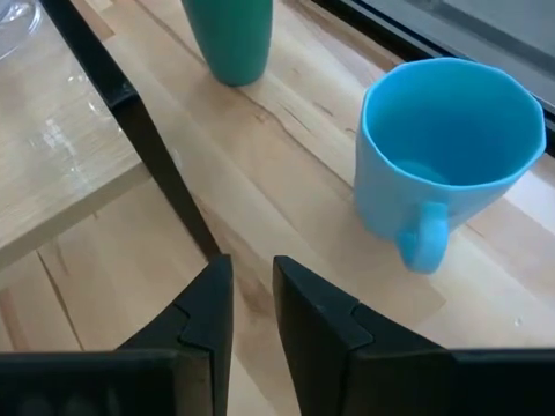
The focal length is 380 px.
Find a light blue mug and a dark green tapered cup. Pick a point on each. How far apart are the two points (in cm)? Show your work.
Light blue mug: at (452, 136), depth ≈ 24.3 cm
Dark green tapered cup: at (231, 22), depth ≈ 28.7 cm
Offset across the image ≈ 17.1 cm
Depth offset = 28.7 − 24.3 = 4.4 cm
Total distance = √(offset across the image² + depth offset²) = √(17.1² + 4.4²) = 17.7 cm
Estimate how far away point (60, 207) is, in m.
0.15
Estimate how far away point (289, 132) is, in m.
0.33
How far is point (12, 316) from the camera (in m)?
0.29
